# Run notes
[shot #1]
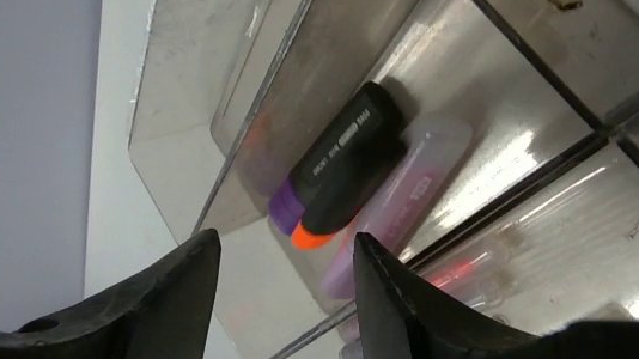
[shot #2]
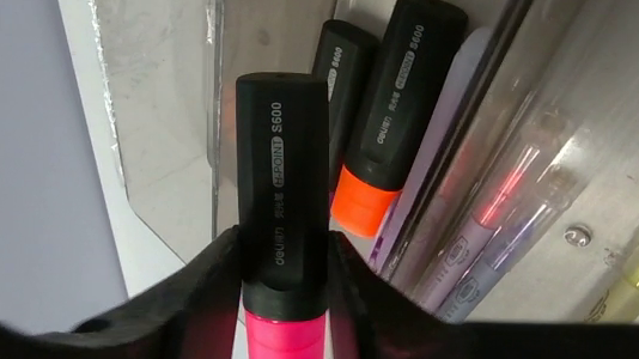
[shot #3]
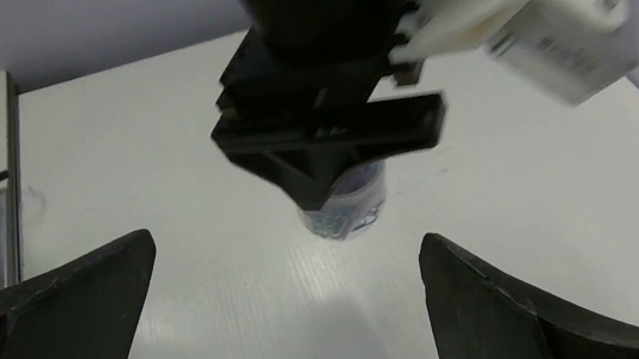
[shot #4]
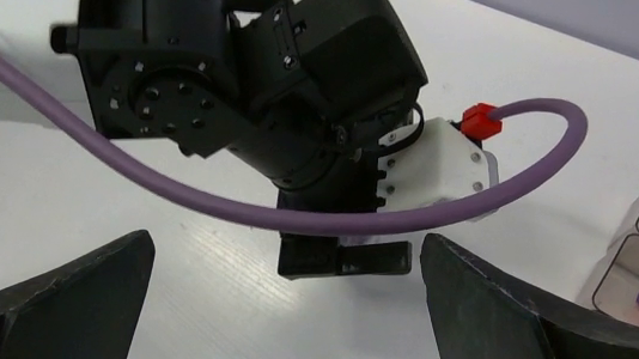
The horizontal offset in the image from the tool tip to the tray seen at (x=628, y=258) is 30.2 cm right.
